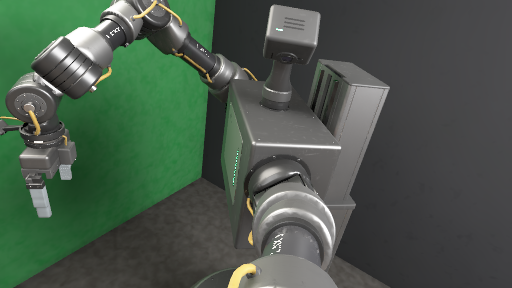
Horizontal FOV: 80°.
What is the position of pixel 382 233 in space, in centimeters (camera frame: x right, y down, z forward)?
(65.5, 46.4, 157.7)

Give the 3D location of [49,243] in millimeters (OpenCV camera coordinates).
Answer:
(-958, 462, 1412)

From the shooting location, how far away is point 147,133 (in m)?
1.649

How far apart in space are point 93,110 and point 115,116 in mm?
117

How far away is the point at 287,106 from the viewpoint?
683mm

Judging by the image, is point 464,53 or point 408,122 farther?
point 408,122

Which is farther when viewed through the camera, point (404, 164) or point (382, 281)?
point (382, 281)

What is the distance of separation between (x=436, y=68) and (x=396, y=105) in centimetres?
20.8

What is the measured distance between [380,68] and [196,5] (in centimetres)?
97.3

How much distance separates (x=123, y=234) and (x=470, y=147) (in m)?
1.739

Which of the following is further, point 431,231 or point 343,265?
point 343,265

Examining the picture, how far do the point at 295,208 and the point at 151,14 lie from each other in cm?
52.3

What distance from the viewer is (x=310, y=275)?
205 mm

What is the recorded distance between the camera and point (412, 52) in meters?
1.235

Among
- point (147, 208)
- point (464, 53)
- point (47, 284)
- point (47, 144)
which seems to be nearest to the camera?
point (47, 144)

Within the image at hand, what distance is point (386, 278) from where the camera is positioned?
65.04 inches

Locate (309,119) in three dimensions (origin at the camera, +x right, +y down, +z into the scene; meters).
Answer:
(0.115, -0.053, 0.654)

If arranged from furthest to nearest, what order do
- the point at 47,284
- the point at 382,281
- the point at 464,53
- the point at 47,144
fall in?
the point at 382,281 > the point at 47,284 > the point at 464,53 > the point at 47,144

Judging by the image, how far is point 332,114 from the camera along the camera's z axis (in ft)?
2.184

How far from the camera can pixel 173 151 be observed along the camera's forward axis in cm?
188.6

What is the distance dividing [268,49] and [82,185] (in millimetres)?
1278

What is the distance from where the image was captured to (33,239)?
133.7 centimetres

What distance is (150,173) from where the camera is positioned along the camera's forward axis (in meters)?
1.792
